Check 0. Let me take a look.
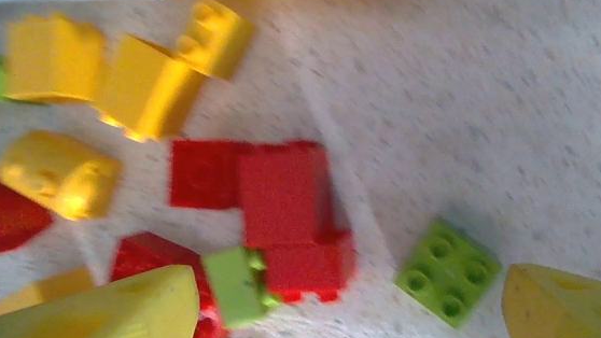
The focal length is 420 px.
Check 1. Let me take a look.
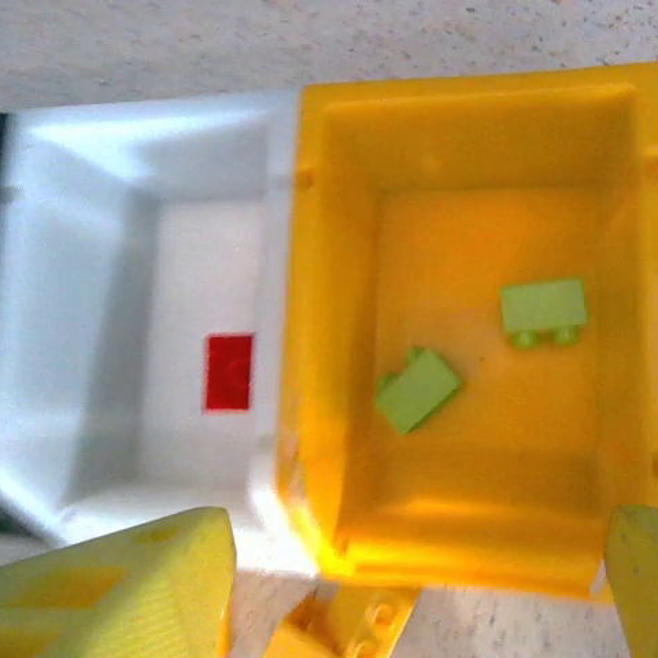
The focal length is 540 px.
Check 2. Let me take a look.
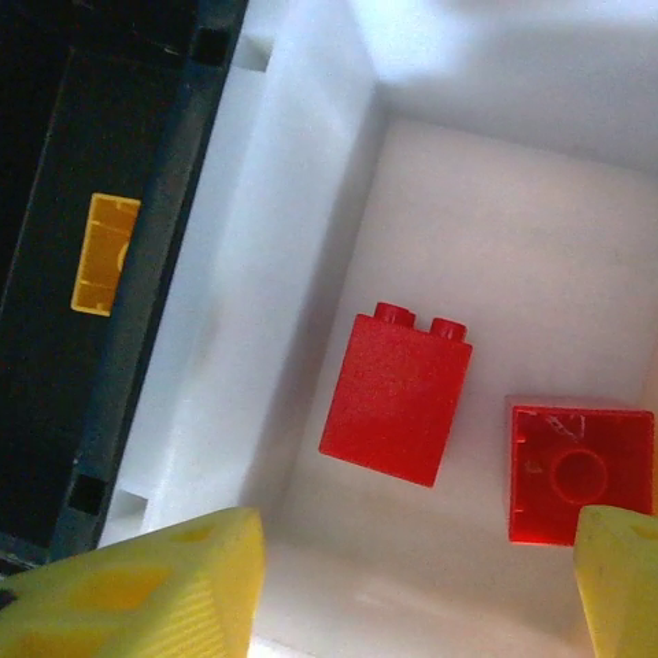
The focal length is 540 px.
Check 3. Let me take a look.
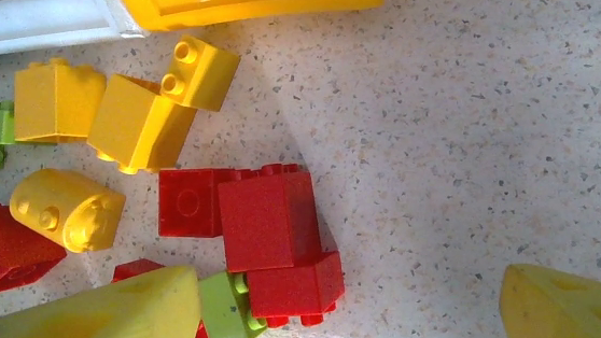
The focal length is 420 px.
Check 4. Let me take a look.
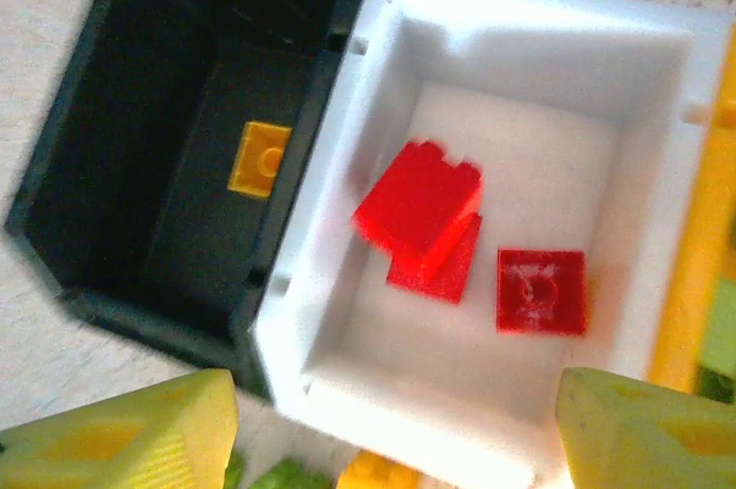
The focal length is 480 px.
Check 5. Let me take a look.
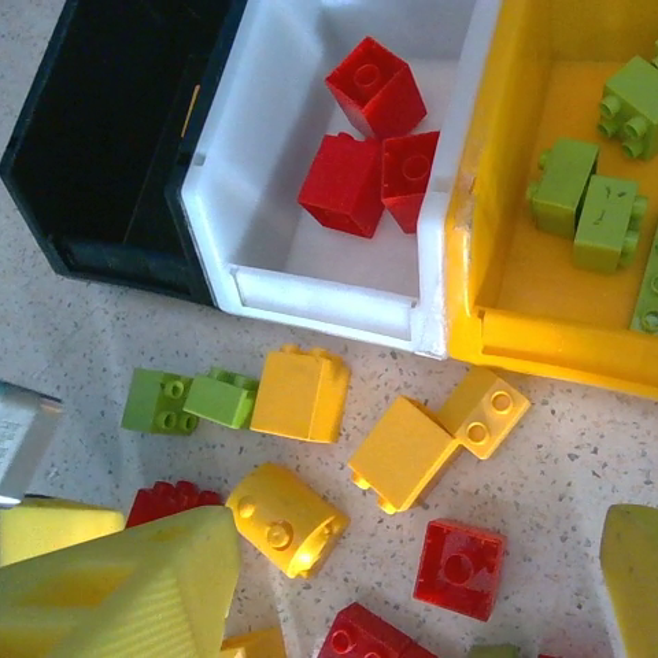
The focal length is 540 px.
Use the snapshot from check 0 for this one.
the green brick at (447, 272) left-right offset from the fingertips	40 mm right
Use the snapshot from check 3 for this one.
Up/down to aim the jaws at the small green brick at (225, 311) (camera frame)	down
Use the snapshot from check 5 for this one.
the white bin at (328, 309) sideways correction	40 mm left
